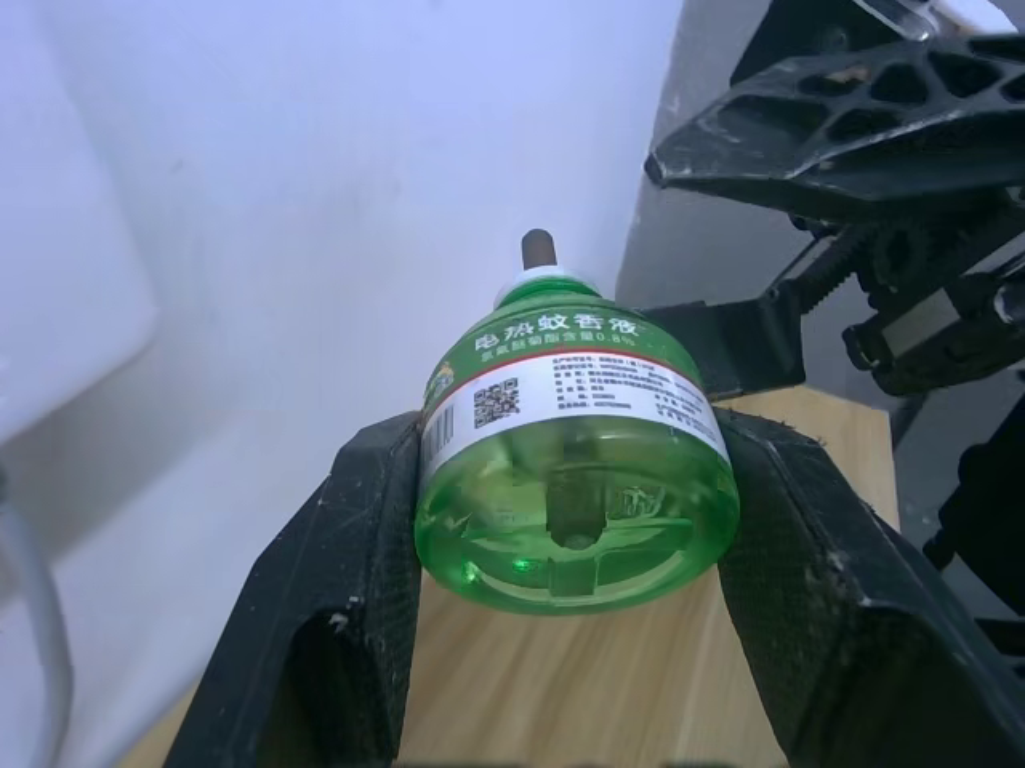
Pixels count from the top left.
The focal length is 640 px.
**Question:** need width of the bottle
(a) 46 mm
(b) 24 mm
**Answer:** (a) 46 mm

